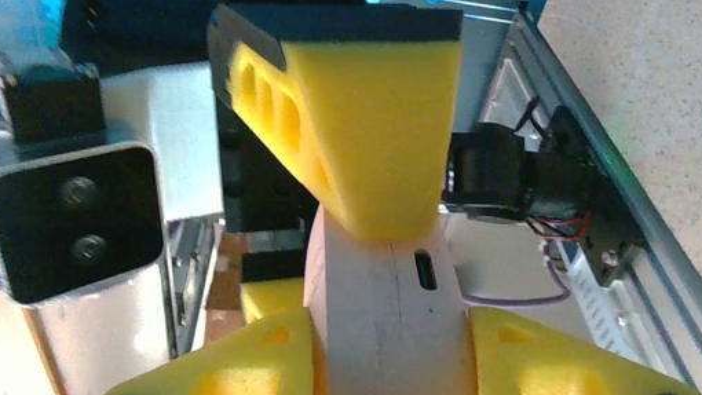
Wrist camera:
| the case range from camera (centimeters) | 8.8 |
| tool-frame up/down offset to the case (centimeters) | 1.2 up |
